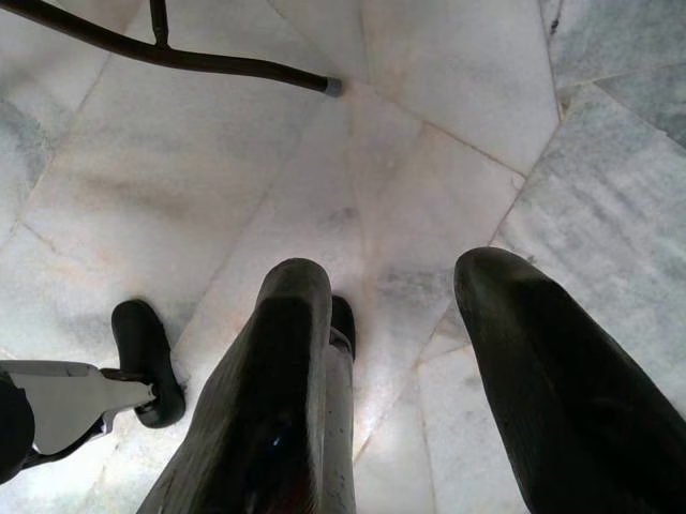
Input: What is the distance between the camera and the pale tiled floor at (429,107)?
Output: Its depth is about 62.7 centimetres.
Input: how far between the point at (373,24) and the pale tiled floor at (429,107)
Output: Close to 14.9 centimetres.
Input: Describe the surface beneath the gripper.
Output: It is a floor of pale, marble-like stone slabs.
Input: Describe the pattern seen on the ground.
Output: Cloudy grey streaks and irregular joint lines
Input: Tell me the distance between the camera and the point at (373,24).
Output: It's roughly 63.3 centimetres from the lens.
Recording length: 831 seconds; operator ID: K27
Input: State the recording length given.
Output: The recording length is 831 seconds.
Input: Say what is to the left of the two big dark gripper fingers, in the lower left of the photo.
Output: A black, rounded, shoe-like piece joined to a pale grey part is to the left of the fingers.
